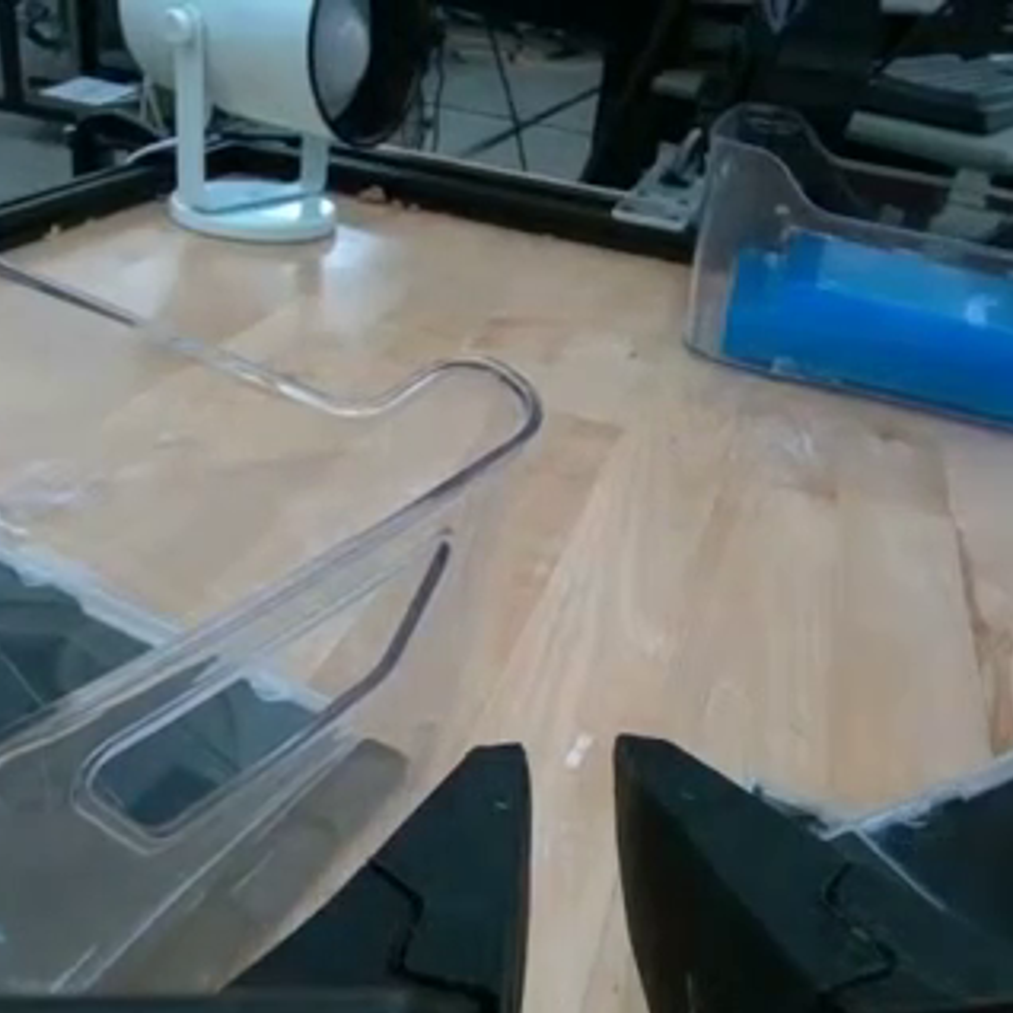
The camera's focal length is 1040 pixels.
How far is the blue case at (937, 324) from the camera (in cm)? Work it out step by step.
Actual span ≈ 6.9 cm
Edges: (921, 401), (950, 267)
Span in the image = √((950 - 921)² + (401 - 267)²) = 137 px
Distance from the camera = focal length · actual span / span in the image = 1040 · 6.9 / 137 = 52.4 cm
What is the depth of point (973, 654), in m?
0.35
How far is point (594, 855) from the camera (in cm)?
25.7
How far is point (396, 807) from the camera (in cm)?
26.3
